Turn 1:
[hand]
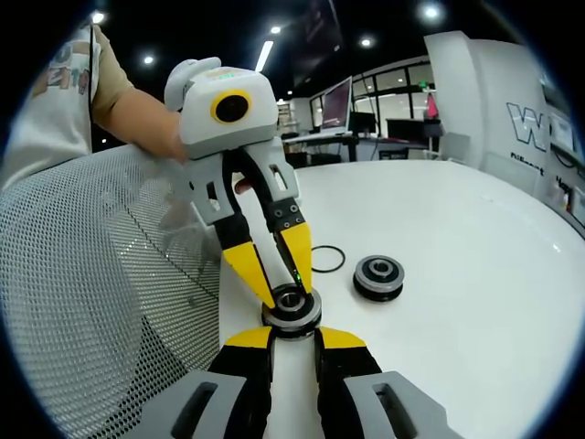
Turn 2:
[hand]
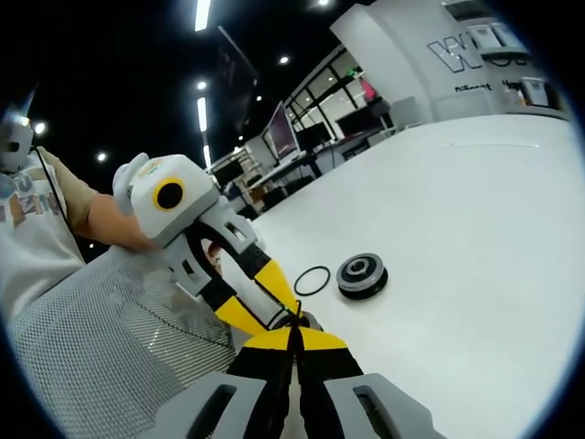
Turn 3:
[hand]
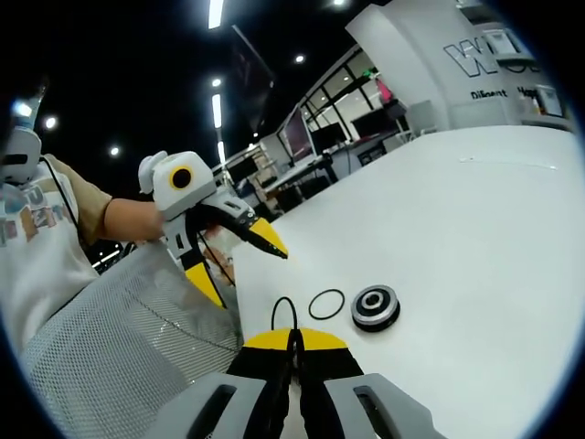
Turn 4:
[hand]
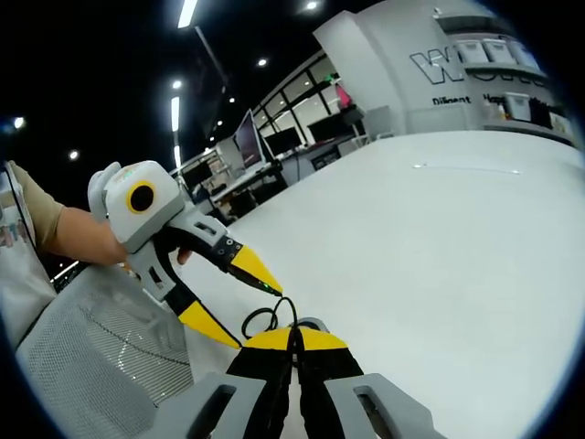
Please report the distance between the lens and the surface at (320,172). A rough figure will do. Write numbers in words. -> seventy-two centimetres
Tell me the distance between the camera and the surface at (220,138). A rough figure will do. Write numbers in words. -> four hundred eleven centimetres
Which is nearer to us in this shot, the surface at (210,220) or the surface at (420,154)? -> the surface at (210,220)
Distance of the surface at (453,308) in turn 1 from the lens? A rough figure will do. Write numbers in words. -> eleven centimetres
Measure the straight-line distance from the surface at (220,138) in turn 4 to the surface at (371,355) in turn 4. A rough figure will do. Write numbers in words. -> five hundred centimetres
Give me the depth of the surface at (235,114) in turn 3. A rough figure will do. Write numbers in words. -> two hundred ninety-two centimetres
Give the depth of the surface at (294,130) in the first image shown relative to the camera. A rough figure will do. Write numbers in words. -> three hundred sixty-nine centimetres
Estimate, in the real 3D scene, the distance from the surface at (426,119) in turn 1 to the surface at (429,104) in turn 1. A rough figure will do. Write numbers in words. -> twenty centimetres
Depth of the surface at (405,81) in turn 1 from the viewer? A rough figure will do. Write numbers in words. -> two hundred ten centimetres
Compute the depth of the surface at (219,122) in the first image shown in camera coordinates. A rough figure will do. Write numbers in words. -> eleven centimetres
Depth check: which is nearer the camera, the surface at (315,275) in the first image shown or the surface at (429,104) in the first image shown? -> the surface at (315,275) in the first image shown
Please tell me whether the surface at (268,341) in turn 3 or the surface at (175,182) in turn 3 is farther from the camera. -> the surface at (175,182) in turn 3
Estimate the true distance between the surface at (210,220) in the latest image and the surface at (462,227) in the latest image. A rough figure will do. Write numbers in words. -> twenty-eight centimetres
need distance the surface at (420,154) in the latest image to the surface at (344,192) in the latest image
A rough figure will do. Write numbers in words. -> thirty centimetres
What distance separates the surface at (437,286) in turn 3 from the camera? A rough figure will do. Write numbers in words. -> fourteen centimetres
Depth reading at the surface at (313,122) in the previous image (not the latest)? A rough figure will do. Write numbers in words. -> three hundred seventy-five centimetres
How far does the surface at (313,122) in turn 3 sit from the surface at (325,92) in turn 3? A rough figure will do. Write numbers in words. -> seventy-nine centimetres
